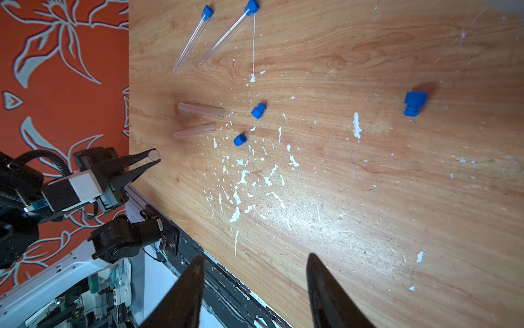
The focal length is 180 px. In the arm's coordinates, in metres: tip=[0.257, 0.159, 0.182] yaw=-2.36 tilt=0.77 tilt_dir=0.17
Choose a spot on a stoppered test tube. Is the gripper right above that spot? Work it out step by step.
Stoppered test tube: pixel (208, 11)
Spot straight below the gripper: (342, 198)
Gap right in the image: about -0.239 m
Gap up in the image: about 0.296 m
Image right, in the arm's axes = (cos(yaw), sin(yaw)) = (cos(-2.36), sin(-2.36)) = (-0.710, -0.704)
Image up, in the arm's axes = (-sin(yaw), cos(yaw)) = (0.704, -0.710)
Move = gap right * image right + gap up * image up = -0.239 * (-0.710, -0.704) + 0.296 * (0.704, -0.710) = (0.378, -0.042) m
Target = tip + move = (0.257, 0.159) + (0.378, -0.042) = (0.635, 0.117) m
Length of the move = sqrt(0.378^2 + (-0.042)^2) = 0.380 m
Lined up (within 0.02 m)? 0.380 >= 0.02, so no
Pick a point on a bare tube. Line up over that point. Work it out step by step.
Bare tube: pixel (201, 110)
Spot straight below the gripper: (342, 198)
Gap right in the image: about -0.271 m
Gap up in the image: about 0.130 m
Image right, in the arm's axes = (cos(yaw), sin(yaw)) = (cos(-2.36), sin(-2.36)) = (-0.710, -0.704)
Image up, in the arm's axes = (-sin(yaw), cos(yaw)) = (0.704, -0.710)
Move = gap right * image right + gap up * image up = -0.271 * (-0.710, -0.704) + 0.130 * (0.704, -0.710) = (0.284, 0.098) m
Target = tip + move = (0.257, 0.159) + (0.284, 0.098) = (0.541, 0.257) m
Length of the move = sqrt(0.284^2 + 0.098^2) = 0.300 m
Lined up already (within 0.02 m)? 0.300 >= 0.02, so no
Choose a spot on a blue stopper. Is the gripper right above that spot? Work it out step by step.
Blue stopper: pixel (241, 139)
Spot straight below the gripper: (342, 198)
Gap right in the image: about -0.160 m
Gap up in the image: about 0.072 m
Image right, in the arm's axes = (cos(yaw), sin(yaw)) = (cos(-2.36), sin(-2.36)) = (-0.710, -0.704)
Image up, in the arm's axes = (-sin(yaw), cos(yaw)) = (0.704, -0.710)
Move = gap right * image right + gap up * image up = -0.160 * (-0.710, -0.704) + 0.072 * (0.704, -0.710) = (0.164, 0.062) m
Target = tip + move = (0.257, 0.159) + (0.164, 0.062) = (0.421, 0.221) m
Length of the move = sqrt(0.164^2 + 0.062^2) = 0.175 m
Lined up (within 0.02 m)? 0.175 >= 0.02, so no
